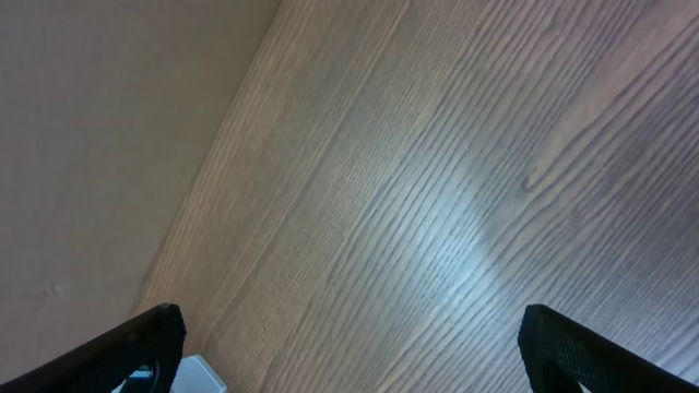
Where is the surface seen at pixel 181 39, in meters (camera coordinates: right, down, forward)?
(-0.184, -0.174, 0.394)

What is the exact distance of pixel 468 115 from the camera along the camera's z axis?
361mm

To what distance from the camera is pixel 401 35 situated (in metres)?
0.394

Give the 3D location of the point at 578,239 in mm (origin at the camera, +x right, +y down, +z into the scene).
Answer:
(210, 40, 318)

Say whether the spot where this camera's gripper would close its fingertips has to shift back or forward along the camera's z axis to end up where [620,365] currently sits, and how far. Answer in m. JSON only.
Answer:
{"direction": "back", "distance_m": 0.033}

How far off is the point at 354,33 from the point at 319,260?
0.275 meters

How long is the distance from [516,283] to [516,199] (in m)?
0.081

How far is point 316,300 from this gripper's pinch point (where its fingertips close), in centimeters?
35.2

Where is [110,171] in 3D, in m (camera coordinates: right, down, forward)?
(-0.280, -0.028, 0.418)

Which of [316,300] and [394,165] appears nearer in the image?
[394,165]

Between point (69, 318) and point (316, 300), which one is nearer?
point (316, 300)

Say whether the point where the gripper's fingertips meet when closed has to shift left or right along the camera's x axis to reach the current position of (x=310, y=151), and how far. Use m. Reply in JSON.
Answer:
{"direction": "left", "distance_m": 0.044}

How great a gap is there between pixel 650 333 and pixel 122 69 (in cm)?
55.0

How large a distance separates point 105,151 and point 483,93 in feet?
1.370

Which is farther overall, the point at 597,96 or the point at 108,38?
the point at 108,38

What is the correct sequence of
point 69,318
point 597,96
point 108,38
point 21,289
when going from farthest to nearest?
point 69,318 → point 21,289 → point 108,38 → point 597,96

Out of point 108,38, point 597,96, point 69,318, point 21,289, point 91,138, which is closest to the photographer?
point 597,96

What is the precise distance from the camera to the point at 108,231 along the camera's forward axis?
0.462m

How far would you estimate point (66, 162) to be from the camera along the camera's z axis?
37.2cm

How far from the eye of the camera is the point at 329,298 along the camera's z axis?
1.392 feet

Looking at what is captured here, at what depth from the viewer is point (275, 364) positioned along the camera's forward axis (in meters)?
0.454

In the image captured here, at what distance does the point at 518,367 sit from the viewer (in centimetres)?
33.6

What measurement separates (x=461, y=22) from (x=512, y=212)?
202 millimetres

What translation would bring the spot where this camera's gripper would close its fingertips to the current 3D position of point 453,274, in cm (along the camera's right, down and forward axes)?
(11.1, 4.7, 26.9)

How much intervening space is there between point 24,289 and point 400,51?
0.520 metres

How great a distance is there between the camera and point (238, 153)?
0.490 m

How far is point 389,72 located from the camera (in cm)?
40.0
